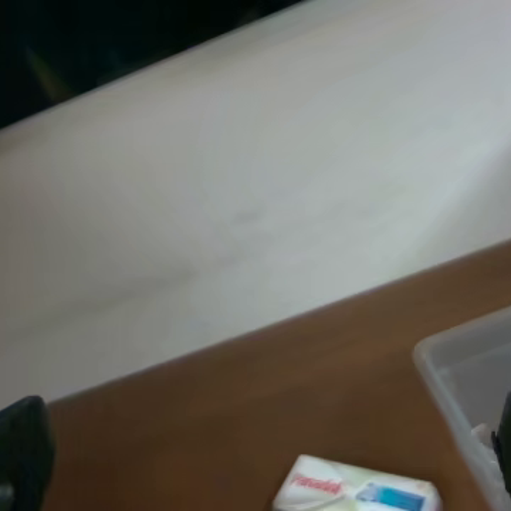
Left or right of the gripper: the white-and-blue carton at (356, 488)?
right
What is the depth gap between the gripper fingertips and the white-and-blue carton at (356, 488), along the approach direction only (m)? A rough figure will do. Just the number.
0.17
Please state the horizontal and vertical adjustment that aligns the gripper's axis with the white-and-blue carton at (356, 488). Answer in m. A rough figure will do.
right by 0.06 and down by 0.25
